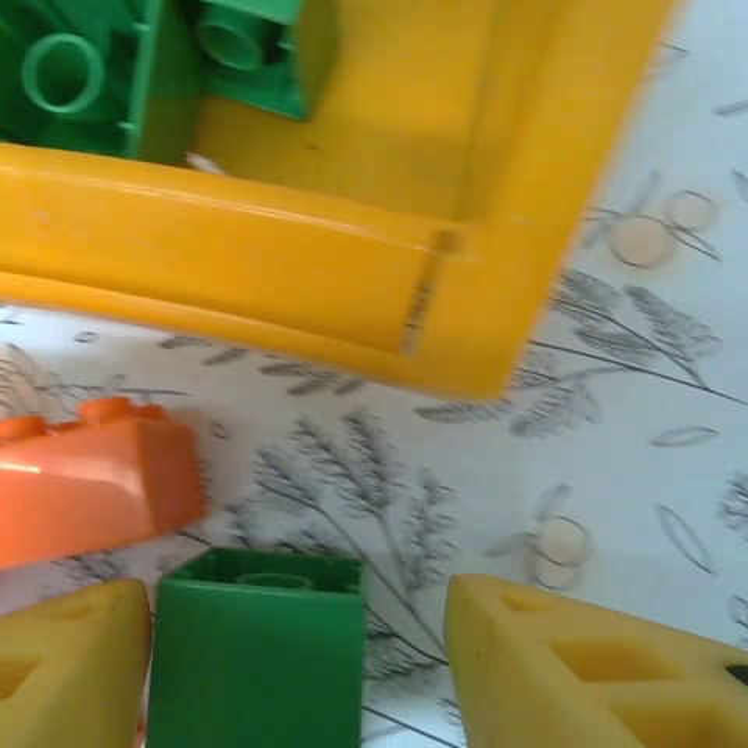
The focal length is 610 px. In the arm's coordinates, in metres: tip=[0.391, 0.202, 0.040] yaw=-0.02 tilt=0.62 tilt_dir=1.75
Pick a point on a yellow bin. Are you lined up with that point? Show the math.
Yellow bin: pixel (382, 240)
Where the gripper would land if lowered straight down: (299, 605)
Offset right in the image ~ 0.014 m
Offset up in the image ~ 0.050 m
Image right, in the arm's axes = (cos(yaw), sin(yaw)) = (cos(-0.02), sin(-0.02)) = (1.000, -0.020)
Image up, in the arm's axes = (-sin(yaw), cos(yaw)) = (0.020, 1.000)
Move = offset right * image right + offset up * image up = 0.014 * (1.000, -0.020) + 0.050 * (0.020, 1.000) = (0.015, 0.050) m
Goal = tip + move = (0.391, 0.202) + (0.015, 0.050) = (0.406, 0.252) m
Distance to move = sqrt(0.015**2 + 0.050**2) = 0.052 m
Lined up (within 0.02 m)? 0.052 >= 0.02, so no
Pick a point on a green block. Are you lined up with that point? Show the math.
Green block: pixel (257, 655)
Where the gripper would land if lowered straight down: (299, 605)
Offset right in the image ~ -0.005 m
Offset up in the image ~ -0.005 m
Image right, in the arm's axes = (cos(yaw), sin(yaw)) = (cos(-0.02), sin(-0.02)) = (1.000, -0.020)
Image up, in the arm's axes = (-sin(yaw), cos(yaw)) = (0.020, 1.000)
Move = offset right * image right + offset up * image up = -0.005 * (1.000, -0.020) + (-0.005) * (0.020, 1.000) = (-0.005, -0.005) m
Goal = tip + move = (0.391, 0.202) + (-0.005, -0.005) = (0.386, 0.197) m
Distance to move = sqrt((-0.005)**2 + (-0.005)**2) = 0.007 m
Lined up (within 0.02 m)? 0.007 < 0.02, so yes
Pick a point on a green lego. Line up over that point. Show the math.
Green lego: pixel (271, 50)
Where the gripper would land if lowered straight down: (299, 605)
Offset right in the image ~ -0.004 m
Offset up in the image ~ 0.098 m
Image right, in the arm's axes = (cos(yaw), sin(yaw)) = (cos(-0.02), sin(-0.02)) = (1.000, -0.020)
Image up, in the arm's axes = (-sin(yaw), cos(yaw)) = (0.020, 1.000)
Move = offset right * image right + offset up * image up = -0.004 * (1.000, -0.020) + 0.098 * (0.020, 1.000) = (-0.002, 0.098) m
Goal = tip + move = (0.391, 0.202) + (-0.002, 0.098) = (0.389, 0.300) m
Distance to move = sqrt((-0.002)**2 + 0.098**2) = 0.098 m
Lined up to begin with (within 0.02 m)? 0.098 >= 0.02, so no
